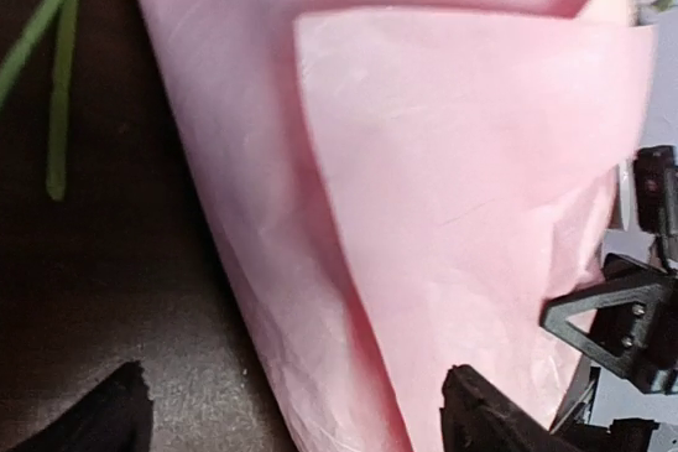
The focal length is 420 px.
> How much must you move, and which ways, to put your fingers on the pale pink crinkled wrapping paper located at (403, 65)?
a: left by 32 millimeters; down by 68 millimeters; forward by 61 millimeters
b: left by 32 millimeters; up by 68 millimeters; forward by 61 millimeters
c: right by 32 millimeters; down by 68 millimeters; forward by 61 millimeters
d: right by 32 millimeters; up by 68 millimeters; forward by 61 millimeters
d
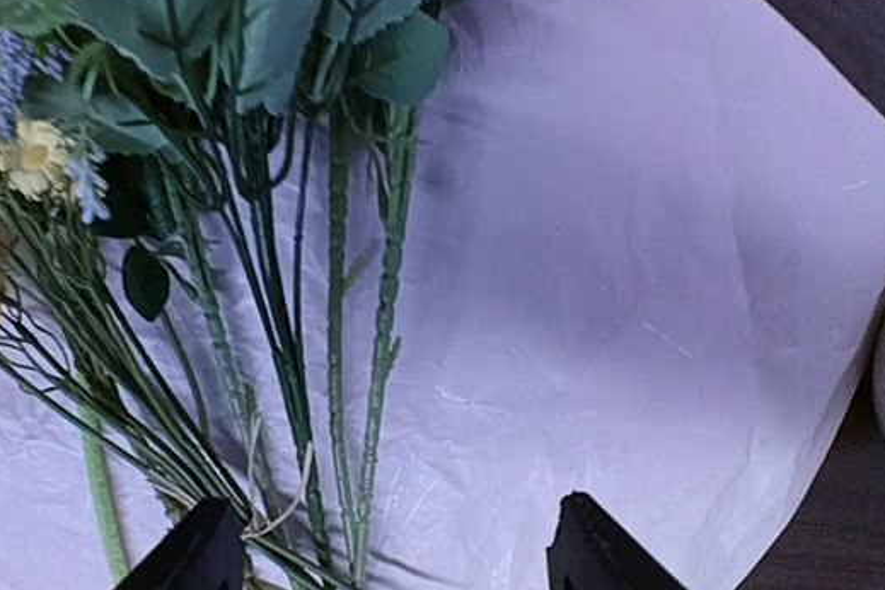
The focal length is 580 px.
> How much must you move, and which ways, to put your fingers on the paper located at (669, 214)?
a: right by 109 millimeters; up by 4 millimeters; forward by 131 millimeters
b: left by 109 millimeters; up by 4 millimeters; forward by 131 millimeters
a
